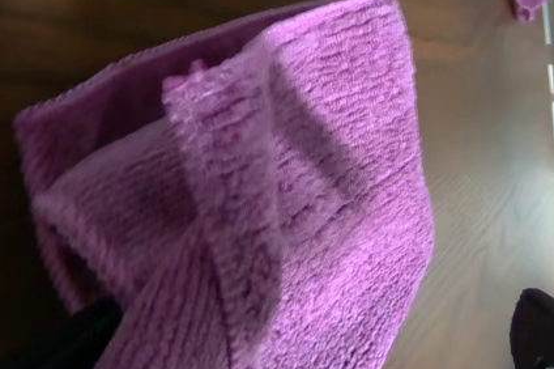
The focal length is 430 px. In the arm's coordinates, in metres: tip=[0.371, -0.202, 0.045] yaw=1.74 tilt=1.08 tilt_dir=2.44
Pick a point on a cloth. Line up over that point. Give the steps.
Cloth: at (233, 208)
Spot straight below the gripper: (166, 284)
Gap right in the picture ≈ -0.021 m (as if seen from straight overhead; perspective puts the point's pixel right of the landing spot)
Gap up in the picture ≈ 0.021 m
Picture right, in the arm's axes = (cos(yaw), sin(yaw)) = (cos(1.74), sin(1.74)) = (-0.168, 0.986)
Picture up, in the arm's axes = (-sin(yaw), cos(yaw)) = (-0.986, -0.168)
Move = gap right × picture right + gap up × picture up = -0.021 × (-0.168, 0.986) + 0.021 × (-0.986, -0.168) = (-0.017, -0.024) m
New position = tip + move = (0.371, -0.202) + (-0.017, -0.024) = (0.354, -0.226) m
Distance to move = √((-0.017)² + (-0.024)²) = 0.029 m
Lined up already (within 0.02 m)? 0.029 ≥ 0.02, so no
